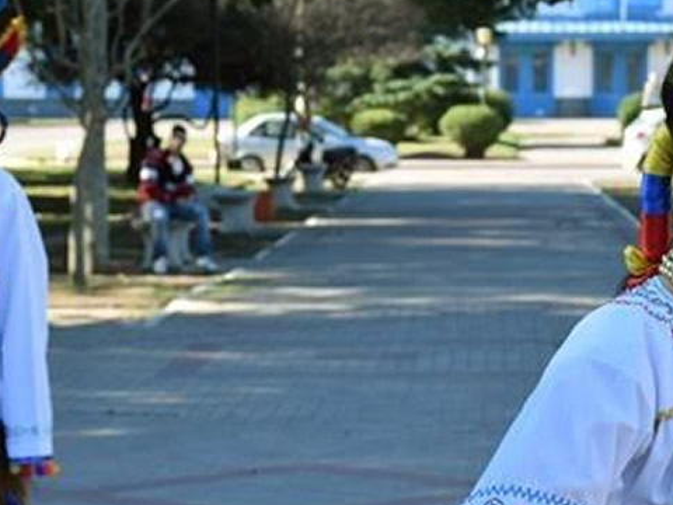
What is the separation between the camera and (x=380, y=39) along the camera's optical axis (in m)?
42.6

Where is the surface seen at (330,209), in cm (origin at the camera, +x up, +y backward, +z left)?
(68, -3512, 10)

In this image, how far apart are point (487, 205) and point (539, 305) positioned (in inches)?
665

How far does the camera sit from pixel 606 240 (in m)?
27.2

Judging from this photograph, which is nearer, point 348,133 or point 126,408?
point 126,408

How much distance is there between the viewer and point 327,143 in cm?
4698

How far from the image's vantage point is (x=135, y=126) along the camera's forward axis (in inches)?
1629

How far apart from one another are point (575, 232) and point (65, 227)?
23.0 feet

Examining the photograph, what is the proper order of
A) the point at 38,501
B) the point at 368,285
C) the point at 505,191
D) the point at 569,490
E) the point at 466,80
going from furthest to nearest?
the point at 466,80 → the point at 505,191 → the point at 368,285 → the point at 38,501 → the point at 569,490

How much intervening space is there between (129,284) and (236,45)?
1585cm

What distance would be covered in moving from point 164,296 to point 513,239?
8514 millimetres

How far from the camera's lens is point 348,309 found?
61.7ft

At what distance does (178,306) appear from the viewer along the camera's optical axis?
1907 centimetres

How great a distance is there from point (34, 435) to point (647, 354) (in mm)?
3077

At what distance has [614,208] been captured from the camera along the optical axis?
3440 cm

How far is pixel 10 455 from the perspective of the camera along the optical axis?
18.0 ft

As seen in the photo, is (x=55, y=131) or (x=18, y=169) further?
(x=55, y=131)

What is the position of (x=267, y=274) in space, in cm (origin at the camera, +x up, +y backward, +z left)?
(-22, -2250, 71)

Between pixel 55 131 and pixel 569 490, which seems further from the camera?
pixel 55 131

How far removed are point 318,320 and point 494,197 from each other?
2081 cm

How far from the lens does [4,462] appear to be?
5.59 metres

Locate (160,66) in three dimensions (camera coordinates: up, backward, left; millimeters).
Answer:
(3231, -38528, 3059)

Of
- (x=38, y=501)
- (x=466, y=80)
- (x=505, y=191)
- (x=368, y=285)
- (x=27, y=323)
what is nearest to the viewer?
(x=27, y=323)
